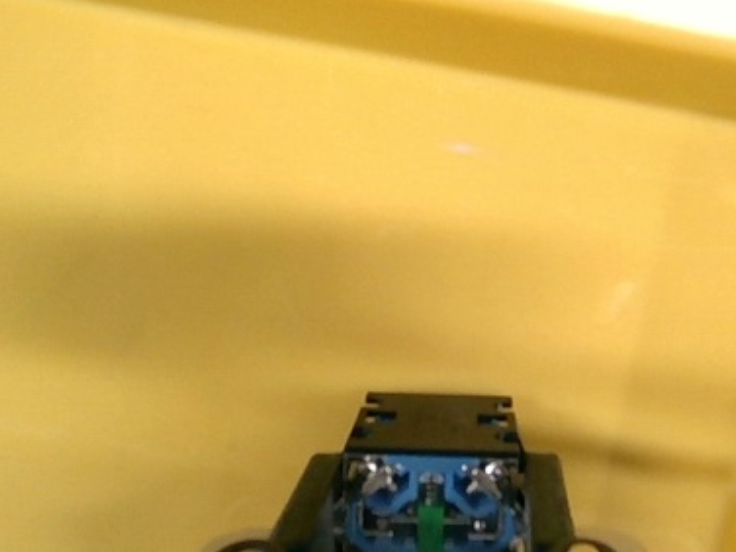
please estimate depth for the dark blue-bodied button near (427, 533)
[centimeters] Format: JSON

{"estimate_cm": 14.1}

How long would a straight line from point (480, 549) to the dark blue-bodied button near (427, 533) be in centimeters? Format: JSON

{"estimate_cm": 1.0}

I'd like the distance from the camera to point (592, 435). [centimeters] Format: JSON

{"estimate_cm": 17.0}

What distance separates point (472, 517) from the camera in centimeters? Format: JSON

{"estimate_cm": 14.0}

